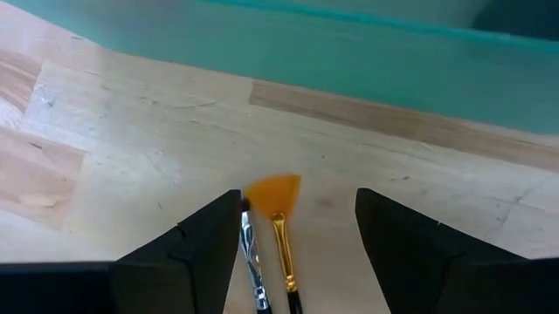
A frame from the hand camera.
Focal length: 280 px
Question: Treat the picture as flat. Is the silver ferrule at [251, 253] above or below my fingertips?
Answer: below

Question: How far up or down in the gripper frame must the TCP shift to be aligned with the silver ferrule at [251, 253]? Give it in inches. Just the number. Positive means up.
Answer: -1.2

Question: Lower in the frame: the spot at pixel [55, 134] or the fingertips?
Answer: the fingertips

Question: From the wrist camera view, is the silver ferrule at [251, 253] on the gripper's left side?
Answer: yes

